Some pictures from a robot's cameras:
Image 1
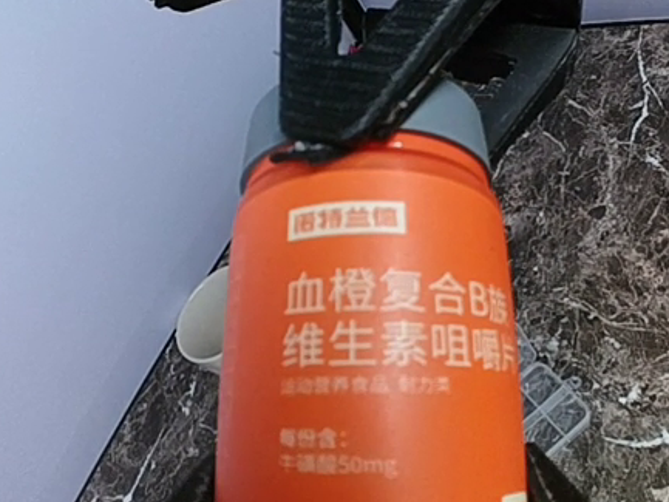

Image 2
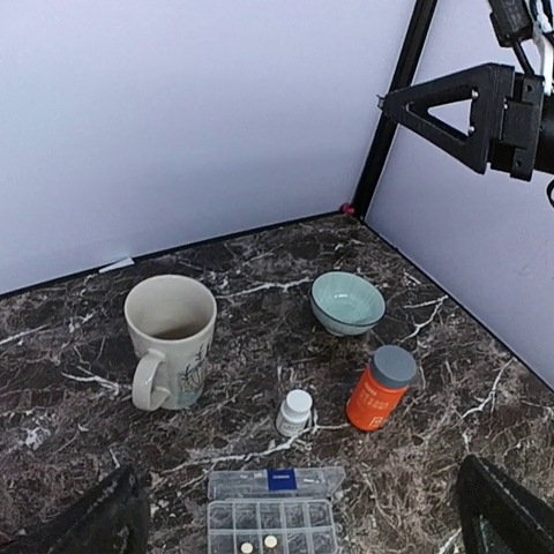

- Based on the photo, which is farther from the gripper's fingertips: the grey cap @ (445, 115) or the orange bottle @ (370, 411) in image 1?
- The grey cap
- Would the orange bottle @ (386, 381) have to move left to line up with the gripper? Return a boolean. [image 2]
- True
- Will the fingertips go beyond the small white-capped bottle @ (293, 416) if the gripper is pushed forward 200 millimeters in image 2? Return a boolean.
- False
